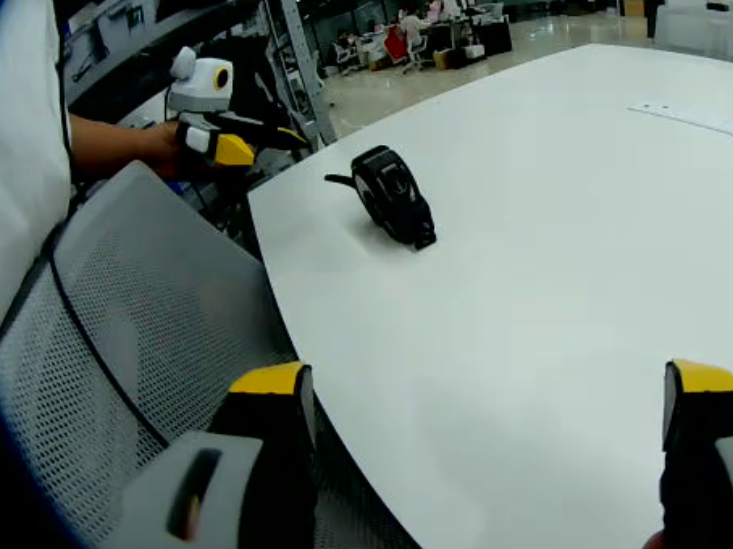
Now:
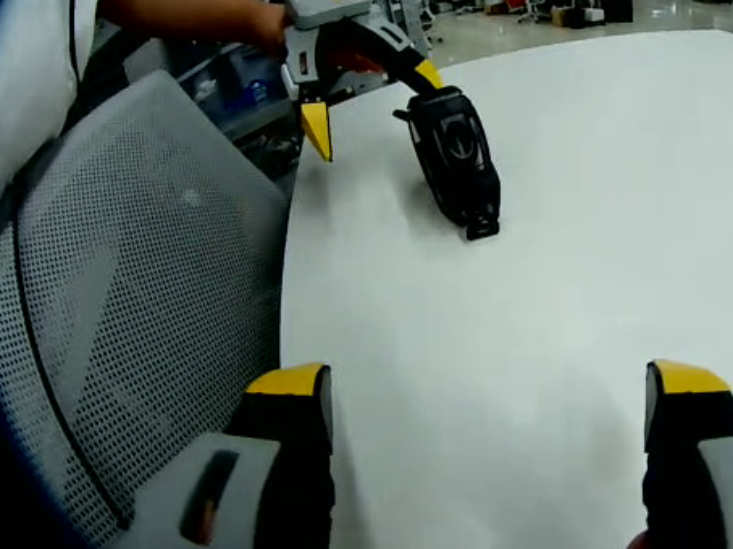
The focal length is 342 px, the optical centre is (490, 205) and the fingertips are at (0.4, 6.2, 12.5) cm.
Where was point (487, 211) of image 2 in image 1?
[425, 227]
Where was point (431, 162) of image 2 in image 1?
[378, 201]
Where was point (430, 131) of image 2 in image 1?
[374, 179]
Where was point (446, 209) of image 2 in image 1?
[394, 233]
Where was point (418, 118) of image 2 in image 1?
[364, 172]
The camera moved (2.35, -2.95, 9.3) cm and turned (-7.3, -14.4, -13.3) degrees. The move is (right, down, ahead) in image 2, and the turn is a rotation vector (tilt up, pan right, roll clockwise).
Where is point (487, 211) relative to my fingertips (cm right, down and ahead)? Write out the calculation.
In image 1: (425, 227)
Lens distortion: small
Without the rotation = (425, 227) rotated by (7.3, 14.4, 13.3) degrees = (513, 178)
Disparity in y = 178 - 211 = -33 px
Pixels from centre = 178 - 205 = -27 px
Depth = (focal length * move down - pixels from centre * move ahead) / disparity = (342 * (-2.95) - (-27) * 9.3) / (-33) = (-1008.9 - (-251.1)) / (-33) = -757.8 / (-33) = 23.0 cm
Right of the camera = (x - centre x) * depth / focal length = (487 - 490) * 23.0 / 342 = -0.2 cm
Down from the camera = (y - centre y) * depth / focal length = (211 - 205) * 23.0 / 342 = 0.4 cm
From the fingertips = (right, down, depth) - fingertips = (-0.2, 0.4, 23.0) - (0.4, 6.2, 12.5) = (-0.6, -5.8, 10.5) cm
Between the fingers? no
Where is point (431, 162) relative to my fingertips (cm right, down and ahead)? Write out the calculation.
In image 1: (378, 201)
Lens distortion: too large to triangulate
Depth by eye ≈ 23.7 cm
Right of the camera = (x - centre x) * depth / focal length = (431 - 490) * 23.7 / 342 = -4.1 cm
Down from the camera = (y - centre y) * depth / focal length = (162 - 205) * 23.7 / 342 = -3.0 cm
From the fingertips = (right, down, depth) - fingertips = (-4.1, -3.0, 23.7) - (0.4, 6.2, 12.5) = (-4.5, -9.2, 11.2) cm
Between the fingers? no
